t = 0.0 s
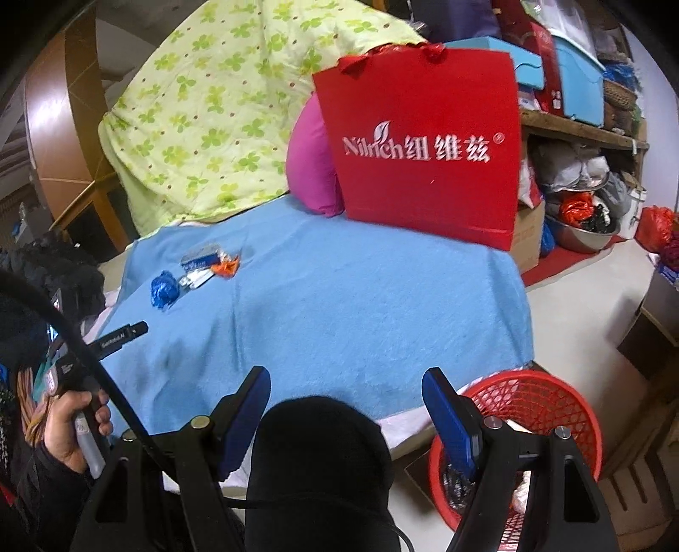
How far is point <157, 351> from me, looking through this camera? About 38.0 centimetres
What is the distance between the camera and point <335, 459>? About 18.8 centimetres
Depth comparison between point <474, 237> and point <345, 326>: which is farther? Point <474, 237>
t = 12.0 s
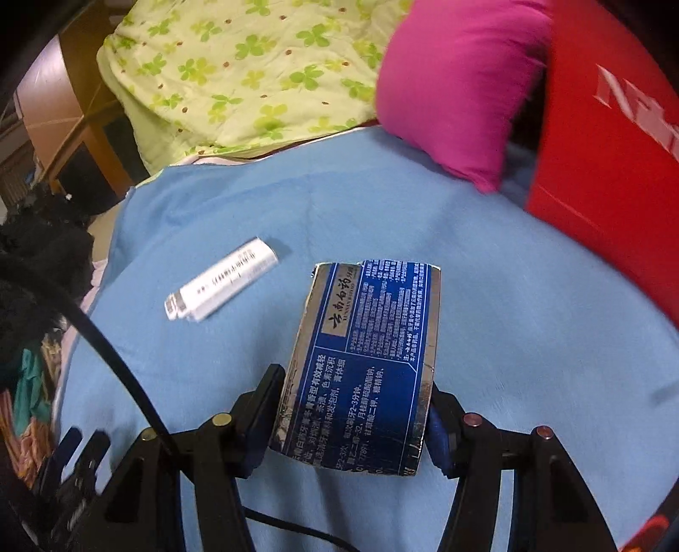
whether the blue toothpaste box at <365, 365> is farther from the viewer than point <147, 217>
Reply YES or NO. NO
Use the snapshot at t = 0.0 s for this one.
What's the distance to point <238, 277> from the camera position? About 47.0 centimetres
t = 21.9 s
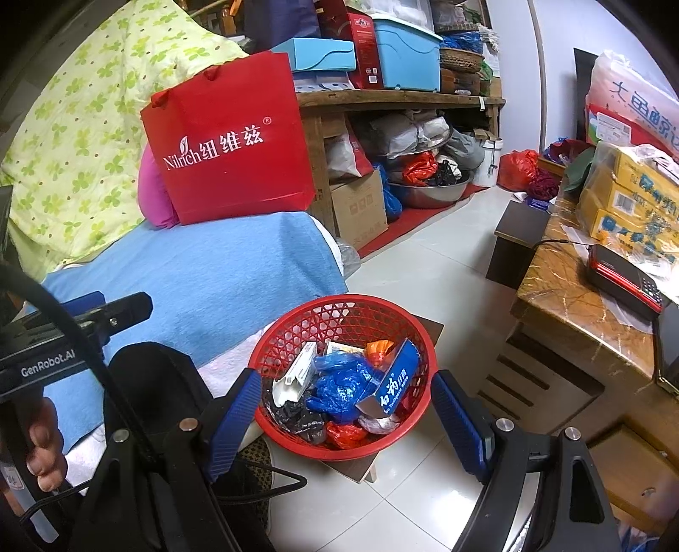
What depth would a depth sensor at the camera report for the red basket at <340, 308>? About 40.0 centimetres
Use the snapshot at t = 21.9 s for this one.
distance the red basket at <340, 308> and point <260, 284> About 12.5 centimetres
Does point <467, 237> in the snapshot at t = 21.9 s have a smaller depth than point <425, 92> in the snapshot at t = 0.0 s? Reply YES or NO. NO
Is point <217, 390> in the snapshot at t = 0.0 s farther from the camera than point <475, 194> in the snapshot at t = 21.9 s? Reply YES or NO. NO
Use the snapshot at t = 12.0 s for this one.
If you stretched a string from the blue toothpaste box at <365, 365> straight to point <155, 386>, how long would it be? About 23.7 centimetres
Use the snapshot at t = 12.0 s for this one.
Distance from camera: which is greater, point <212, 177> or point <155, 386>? Point <212, 177>
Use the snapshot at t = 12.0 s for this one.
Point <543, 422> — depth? About 11.7 centimetres
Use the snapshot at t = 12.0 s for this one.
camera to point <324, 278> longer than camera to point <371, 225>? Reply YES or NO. NO
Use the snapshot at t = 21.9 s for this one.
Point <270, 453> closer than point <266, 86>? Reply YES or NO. NO
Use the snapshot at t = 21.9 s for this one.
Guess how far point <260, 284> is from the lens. About 37.4 centimetres
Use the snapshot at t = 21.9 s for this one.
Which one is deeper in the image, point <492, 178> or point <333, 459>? Point <492, 178>
